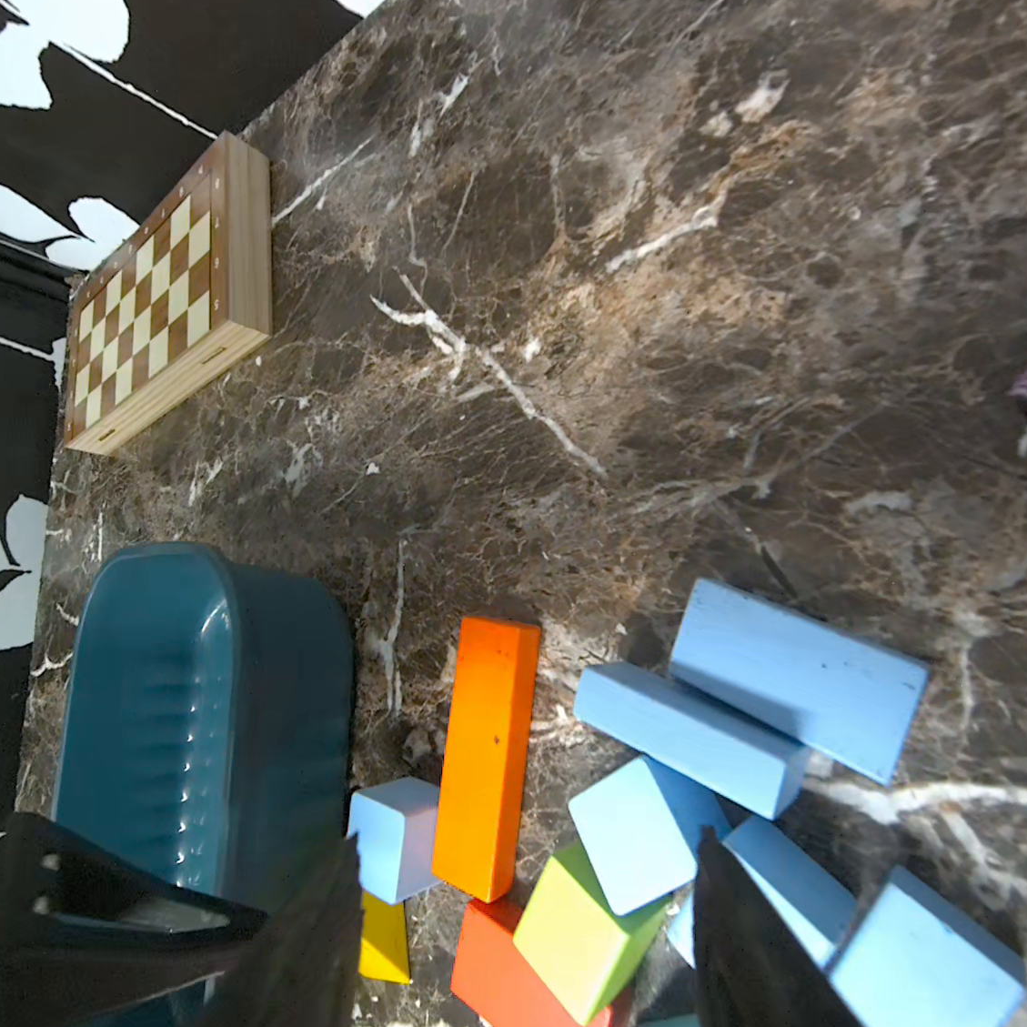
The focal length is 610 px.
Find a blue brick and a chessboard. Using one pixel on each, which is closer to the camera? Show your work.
Blue brick: at (811, 681), depth ~ 16.1 cm
Chessboard: at (168, 313), depth ~ 39.1 cm
Compare the depths: 16.1 < 39.1
Closer: blue brick
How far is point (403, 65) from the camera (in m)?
0.326
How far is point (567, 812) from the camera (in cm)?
21.4
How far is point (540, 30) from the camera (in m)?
0.268
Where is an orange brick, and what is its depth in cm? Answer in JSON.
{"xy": [496, 647], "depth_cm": 22.3}
